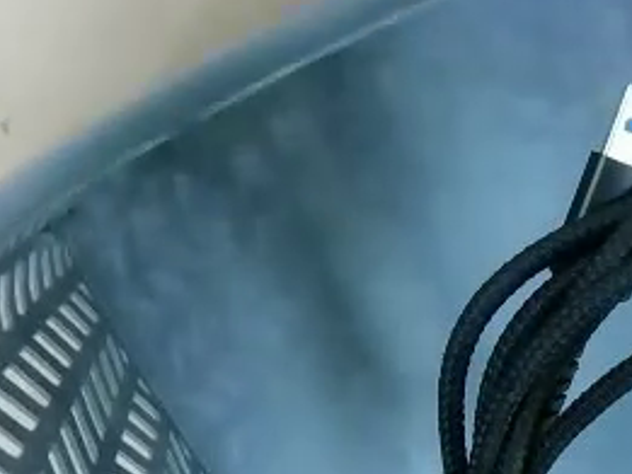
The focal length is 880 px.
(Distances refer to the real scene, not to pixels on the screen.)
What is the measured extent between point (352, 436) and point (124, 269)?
8.7cm

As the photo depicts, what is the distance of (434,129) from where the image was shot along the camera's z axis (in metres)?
0.251

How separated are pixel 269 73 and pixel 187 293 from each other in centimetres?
13.4

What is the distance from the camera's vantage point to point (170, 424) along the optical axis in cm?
25.6

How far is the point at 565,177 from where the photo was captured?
0.258 metres

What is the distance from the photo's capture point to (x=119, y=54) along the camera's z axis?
0.239m

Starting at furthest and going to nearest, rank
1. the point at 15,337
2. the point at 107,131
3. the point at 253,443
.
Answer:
1. the point at 253,443
2. the point at 15,337
3. the point at 107,131

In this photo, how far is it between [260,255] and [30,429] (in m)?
0.101

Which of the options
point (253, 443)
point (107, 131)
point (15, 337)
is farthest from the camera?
point (253, 443)

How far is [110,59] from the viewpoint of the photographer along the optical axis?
0.784 feet

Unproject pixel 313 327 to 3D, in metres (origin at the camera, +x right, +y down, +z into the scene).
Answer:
(-0.001, 0.027, 0.258)

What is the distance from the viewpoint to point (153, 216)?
246 millimetres

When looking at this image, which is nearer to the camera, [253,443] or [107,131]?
[107,131]

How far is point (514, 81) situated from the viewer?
250 mm

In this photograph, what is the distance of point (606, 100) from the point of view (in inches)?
10.01

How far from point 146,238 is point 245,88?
0.418 ft

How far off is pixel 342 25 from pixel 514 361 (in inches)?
2.20

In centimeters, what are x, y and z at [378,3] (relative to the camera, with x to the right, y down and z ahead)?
(0.8, -3.4, 12.5)

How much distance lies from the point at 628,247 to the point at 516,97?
0.140 meters

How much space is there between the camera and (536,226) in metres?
0.261

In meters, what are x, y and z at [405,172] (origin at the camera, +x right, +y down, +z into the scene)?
(0.026, -0.019, 0.252)
